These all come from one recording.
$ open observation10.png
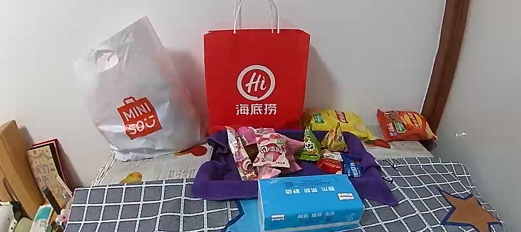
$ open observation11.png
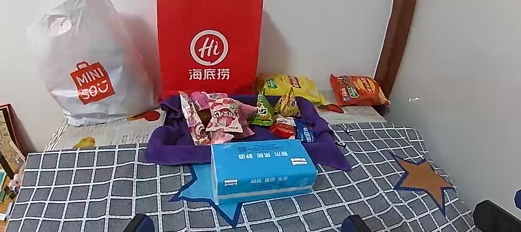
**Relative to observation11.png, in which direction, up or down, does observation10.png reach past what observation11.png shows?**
Up

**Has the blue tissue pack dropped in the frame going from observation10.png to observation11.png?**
No

